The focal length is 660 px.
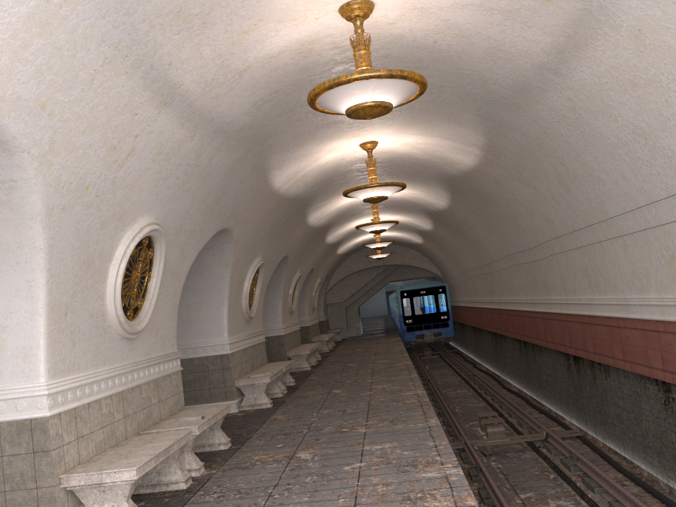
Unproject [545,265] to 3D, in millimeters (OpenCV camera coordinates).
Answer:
(3604, 209, 11526)

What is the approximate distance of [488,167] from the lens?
1039cm

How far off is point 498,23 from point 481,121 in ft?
9.23

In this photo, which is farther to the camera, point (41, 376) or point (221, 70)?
point (221, 70)

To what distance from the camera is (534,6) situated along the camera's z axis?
17.2 feet

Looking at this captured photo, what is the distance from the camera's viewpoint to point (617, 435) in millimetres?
9353

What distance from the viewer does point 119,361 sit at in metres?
6.50

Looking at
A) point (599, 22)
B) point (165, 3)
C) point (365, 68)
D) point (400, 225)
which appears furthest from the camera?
point (400, 225)

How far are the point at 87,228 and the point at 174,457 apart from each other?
2349 mm

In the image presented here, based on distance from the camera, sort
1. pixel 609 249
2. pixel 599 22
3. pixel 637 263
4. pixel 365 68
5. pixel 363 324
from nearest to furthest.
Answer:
pixel 599 22 → pixel 365 68 → pixel 637 263 → pixel 609 249 → pixel 363 324

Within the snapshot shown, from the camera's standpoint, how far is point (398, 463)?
6246mm

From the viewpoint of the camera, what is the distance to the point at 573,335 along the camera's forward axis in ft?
34.7

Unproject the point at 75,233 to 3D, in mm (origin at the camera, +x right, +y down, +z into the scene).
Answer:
(-2108, -162, 5351)

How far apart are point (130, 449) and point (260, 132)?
384 centimetres

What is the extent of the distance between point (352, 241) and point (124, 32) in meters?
20.3

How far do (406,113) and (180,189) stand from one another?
3.33 meters

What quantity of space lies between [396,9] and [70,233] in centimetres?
328

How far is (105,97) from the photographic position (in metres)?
4.79

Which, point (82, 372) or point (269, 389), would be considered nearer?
point (82, 372)

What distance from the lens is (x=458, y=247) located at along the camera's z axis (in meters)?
19.8

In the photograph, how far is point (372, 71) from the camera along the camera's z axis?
199 inches

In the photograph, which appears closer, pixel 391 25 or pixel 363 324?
pixel 391 25

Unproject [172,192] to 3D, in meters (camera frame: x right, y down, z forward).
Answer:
(-1.73, -0.64, 6.98)
